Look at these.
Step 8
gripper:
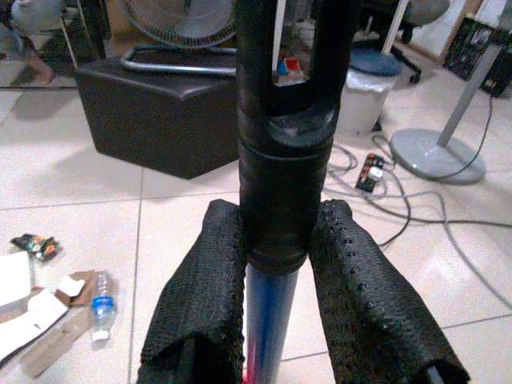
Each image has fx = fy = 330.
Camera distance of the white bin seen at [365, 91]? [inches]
~49.7in
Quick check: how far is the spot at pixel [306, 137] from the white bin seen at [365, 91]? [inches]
~51.7in
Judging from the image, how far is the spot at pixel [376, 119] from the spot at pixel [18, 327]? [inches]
~54.2in
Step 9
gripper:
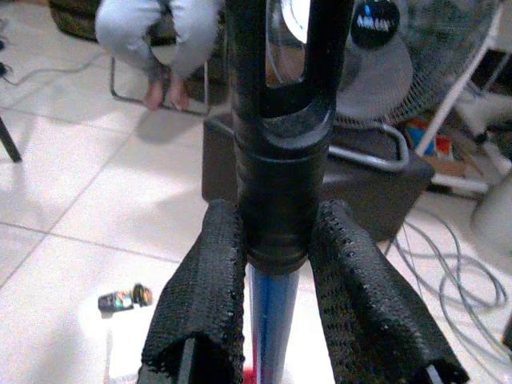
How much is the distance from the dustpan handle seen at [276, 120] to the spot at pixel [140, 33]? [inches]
~50.0in
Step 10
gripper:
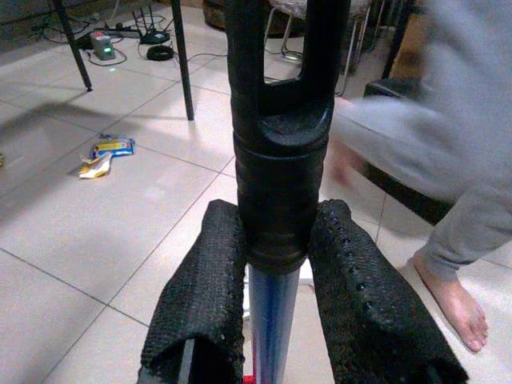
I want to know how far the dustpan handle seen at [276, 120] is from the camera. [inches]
~2.8in
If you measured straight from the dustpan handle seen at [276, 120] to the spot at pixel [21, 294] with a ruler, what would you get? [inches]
~36.2in
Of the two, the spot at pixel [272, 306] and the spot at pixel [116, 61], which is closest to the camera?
the spot at pixel [272, 306]
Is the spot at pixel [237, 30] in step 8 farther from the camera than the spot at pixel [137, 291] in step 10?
no
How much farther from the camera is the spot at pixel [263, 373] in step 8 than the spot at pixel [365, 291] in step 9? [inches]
3.9in
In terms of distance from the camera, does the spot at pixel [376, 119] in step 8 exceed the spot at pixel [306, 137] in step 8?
yes
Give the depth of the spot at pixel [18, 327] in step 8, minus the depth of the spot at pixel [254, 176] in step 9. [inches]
23.3in
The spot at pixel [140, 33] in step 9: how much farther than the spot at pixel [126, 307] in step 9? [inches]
~15.4in
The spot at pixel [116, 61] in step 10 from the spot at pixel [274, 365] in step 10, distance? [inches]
~75.9in
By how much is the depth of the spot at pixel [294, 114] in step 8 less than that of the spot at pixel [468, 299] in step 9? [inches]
33.3in
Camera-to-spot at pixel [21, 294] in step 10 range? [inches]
~29.6in
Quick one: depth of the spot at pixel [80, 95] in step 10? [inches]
~57.2in
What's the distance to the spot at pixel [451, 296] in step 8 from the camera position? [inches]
~33.5in
